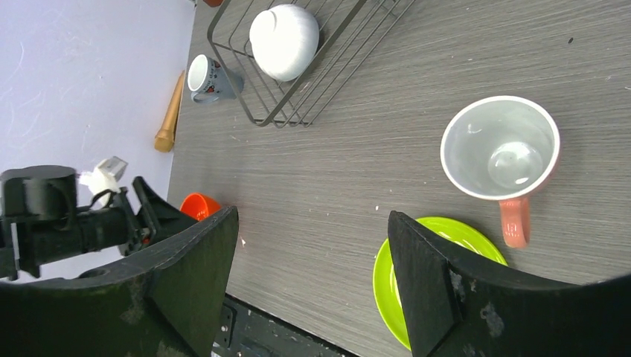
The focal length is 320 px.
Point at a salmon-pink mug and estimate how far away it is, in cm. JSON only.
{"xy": [500, 145], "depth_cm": 32.2}
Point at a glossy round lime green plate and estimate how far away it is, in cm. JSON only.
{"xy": [450, 228], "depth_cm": 34.1}
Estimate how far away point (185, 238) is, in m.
0.10
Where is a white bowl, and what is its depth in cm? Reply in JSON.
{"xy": [283, 29], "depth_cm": 46.4}
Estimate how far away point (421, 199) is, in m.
0.38
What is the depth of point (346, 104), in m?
0.47
